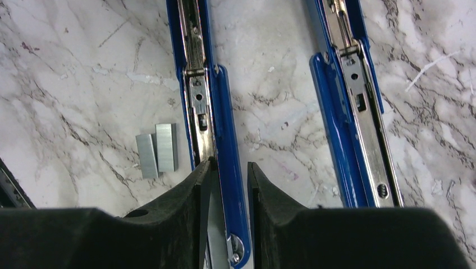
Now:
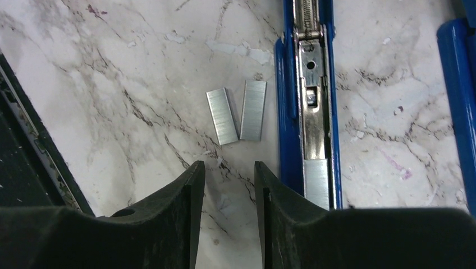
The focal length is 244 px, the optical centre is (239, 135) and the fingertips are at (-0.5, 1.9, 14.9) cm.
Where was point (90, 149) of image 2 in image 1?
[37, 167]
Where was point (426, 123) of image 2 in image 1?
[306, 135]
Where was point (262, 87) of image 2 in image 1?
[175, 110]
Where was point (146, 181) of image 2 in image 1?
[87, 191]
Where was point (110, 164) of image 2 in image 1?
[56, 178]
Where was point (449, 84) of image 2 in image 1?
[320, 104]
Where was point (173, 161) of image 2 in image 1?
[108, 174]
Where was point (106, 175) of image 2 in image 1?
[53, 188]
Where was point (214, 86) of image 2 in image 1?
[136, 110]
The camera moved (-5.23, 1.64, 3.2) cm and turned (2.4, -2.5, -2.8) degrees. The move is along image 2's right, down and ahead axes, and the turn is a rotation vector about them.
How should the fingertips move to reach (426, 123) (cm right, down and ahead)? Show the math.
Same point in image 1: (306, 135)
Lens distortion: small
With the camera's turn undone = (306, 135) rotated by (-2.4, 2.5, 2.8) degrees = (317, 149)
Parallax in x = 317 - 426 = -109 px
Pixels from centre = 317 - 239 = 78 px
Depth = (focal length · move right - pixels from centre · move ahead) / parallax = (244 · (-5.23) - 78 · 3.2) / (-109) = (-1276.12 - 249.6) / (-109) = -1525.72 / (-109) = 14.0 cm
Right of the camera ≈ 10.9 cm
Down from the camera ≈ -0.7 cm
Offset = (right, down, depth) - fingertips = (10.9, -0.7, 14.0) - (-0.5, 1.9, 14.9) = (11.4, -2.6, -0.9) cm
Between the fingers? no
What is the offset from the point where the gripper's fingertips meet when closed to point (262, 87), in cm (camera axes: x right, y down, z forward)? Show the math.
Same point in image 1: (175, 110)
Lens distortion: small
With the camera's turn undone = (175, 110) rotated by (-2.4, 2.5, 2.8) degrees = (187, 118)
Parallax in x = 187 - 262 = -75 px
Pixels from centre = 187 - 239 = -52 px
Depth = (focal length · move right - pixels from centre · move ahead) / parallax = (244 · (-5.23) - (-52) · 3.2) / (-75) = (-1276.12 - (-166.4)) / (-75) = -1109.72 / (-75) = 14.8 cm
Right of the camera = (x - centre x) · depth / focal length = (262 - 239) · 14.8 / 244 = 1.4 cm
Down from the camera = (y - centre y) · depth / focal length = (87 - 135) · 14.8 / 244 = -2.9 cm
Offset = (right, down, depth) - fingertips = (1.4, -2.9, 14.8) - (-0.5, 1.9, 14.9) = (1.9, -4.8, -0.1) cm
Between the fingers? no
